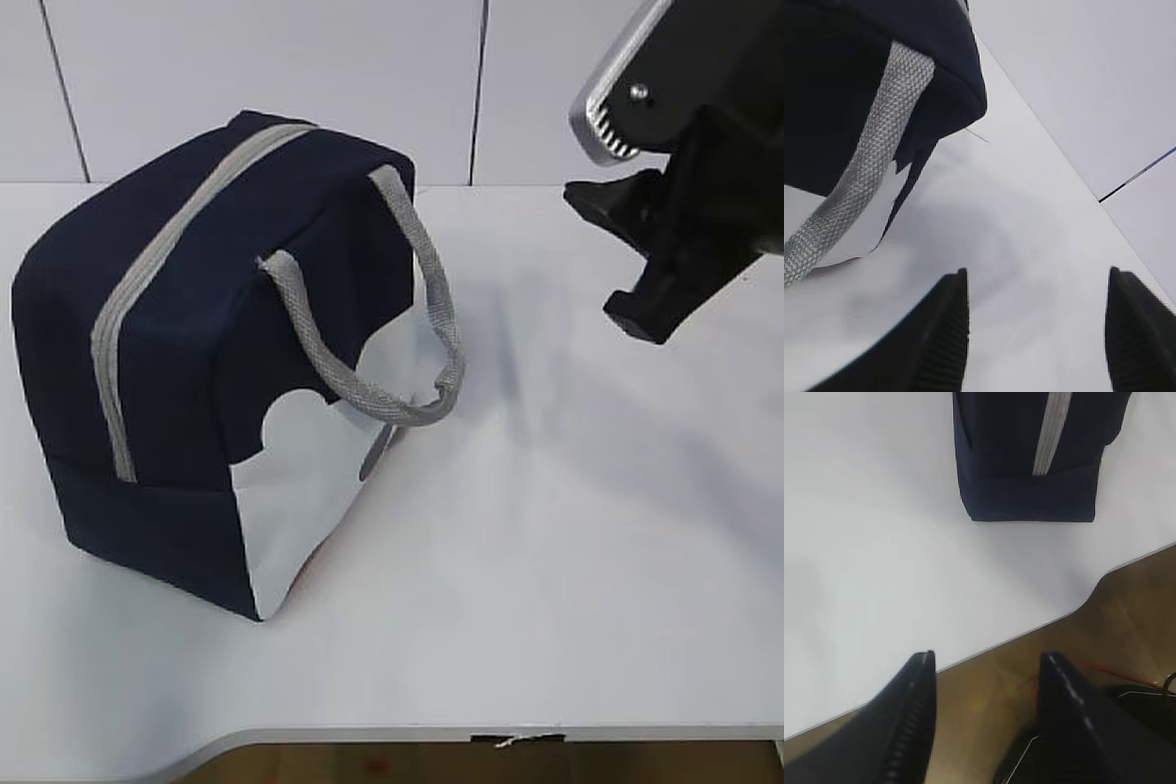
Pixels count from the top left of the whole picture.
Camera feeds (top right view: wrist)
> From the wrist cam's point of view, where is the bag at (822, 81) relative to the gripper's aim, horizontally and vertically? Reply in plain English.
It needs 3.3 in left and 1.6 in up.
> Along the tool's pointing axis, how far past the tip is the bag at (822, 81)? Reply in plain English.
About 3.6 in along the axis.
